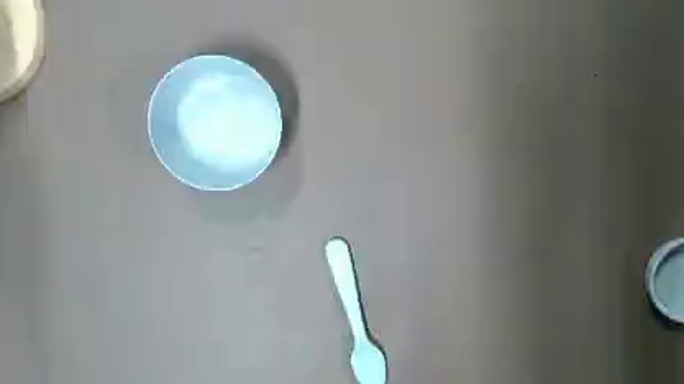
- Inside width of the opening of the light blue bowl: 11.2 centimeters
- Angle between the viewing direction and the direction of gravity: 7°
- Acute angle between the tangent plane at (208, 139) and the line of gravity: 87°
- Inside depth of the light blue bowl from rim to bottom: 2.9 centimeters
